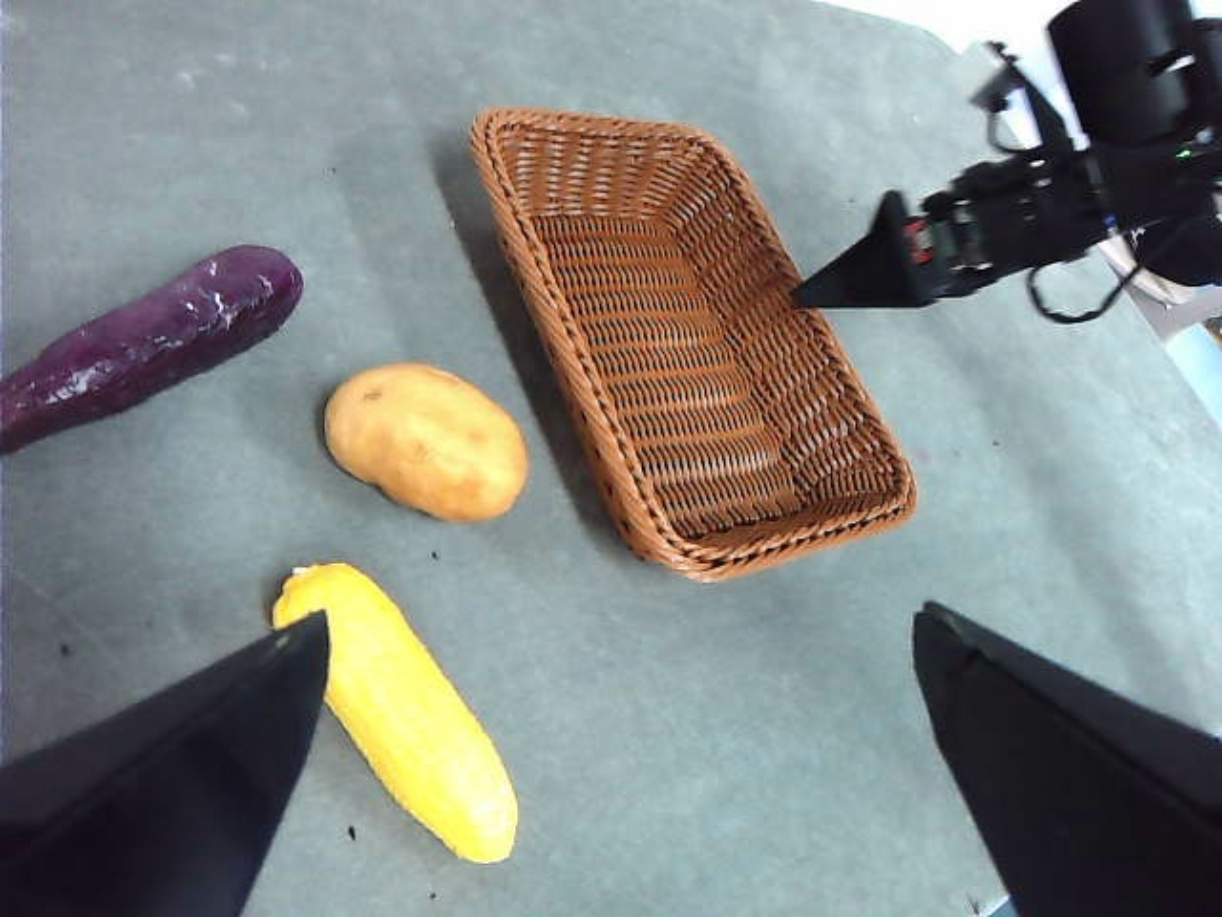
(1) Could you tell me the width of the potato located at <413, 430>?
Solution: ~60 mm
